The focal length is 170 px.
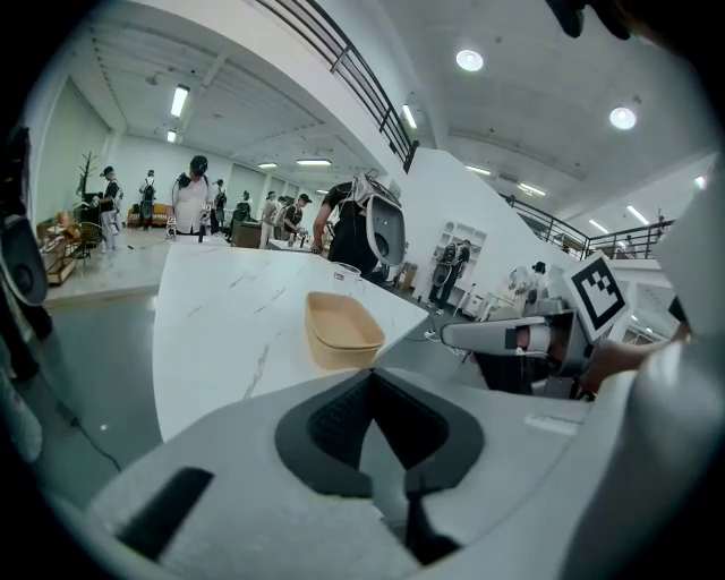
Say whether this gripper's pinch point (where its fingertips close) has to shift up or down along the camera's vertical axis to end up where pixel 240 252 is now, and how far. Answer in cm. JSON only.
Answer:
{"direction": "up", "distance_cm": 19.5}

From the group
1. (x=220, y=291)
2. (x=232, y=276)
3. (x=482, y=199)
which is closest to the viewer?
(x=220, y=291)

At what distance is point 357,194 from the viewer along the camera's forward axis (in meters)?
1.065

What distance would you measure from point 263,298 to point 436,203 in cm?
444.1

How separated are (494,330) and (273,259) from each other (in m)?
0.693

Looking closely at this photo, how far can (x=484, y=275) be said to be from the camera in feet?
11.541

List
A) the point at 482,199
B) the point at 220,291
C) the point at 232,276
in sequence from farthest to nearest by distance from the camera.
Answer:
the point at 482,199 > the point at 232,276 > the point at 220,291

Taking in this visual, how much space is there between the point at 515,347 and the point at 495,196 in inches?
188.63

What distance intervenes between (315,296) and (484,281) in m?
4.300

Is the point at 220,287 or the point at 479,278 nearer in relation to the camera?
the point at 220,287

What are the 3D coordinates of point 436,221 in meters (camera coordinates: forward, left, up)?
(3.779, -1.706, 1.612)

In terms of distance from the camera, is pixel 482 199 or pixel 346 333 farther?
pixel 482 199

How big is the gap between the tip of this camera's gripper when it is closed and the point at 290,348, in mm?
184

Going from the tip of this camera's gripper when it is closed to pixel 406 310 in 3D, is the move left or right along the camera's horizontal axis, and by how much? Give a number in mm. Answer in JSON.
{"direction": "right", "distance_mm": 132}

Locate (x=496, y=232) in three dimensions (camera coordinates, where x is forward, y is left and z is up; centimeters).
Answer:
(329.5, -303.8, 129.4)

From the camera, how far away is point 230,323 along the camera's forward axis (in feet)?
0.768

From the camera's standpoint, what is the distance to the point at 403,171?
3.704 metres

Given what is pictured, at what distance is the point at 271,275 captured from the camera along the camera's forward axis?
46.9 cm

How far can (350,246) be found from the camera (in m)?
1.155

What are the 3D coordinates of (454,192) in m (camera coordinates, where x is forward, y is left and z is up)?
(3.538, -2.154, 2.335)

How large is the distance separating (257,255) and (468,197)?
4520 mm

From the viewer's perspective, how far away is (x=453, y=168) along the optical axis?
3.478 meters

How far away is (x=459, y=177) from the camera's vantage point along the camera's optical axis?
3453mm

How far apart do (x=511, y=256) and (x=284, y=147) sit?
20.134ft

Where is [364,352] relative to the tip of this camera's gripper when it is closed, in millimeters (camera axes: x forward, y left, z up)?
(118, 10, -36)

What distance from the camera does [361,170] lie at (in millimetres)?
4020

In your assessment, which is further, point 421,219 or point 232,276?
point 421,219
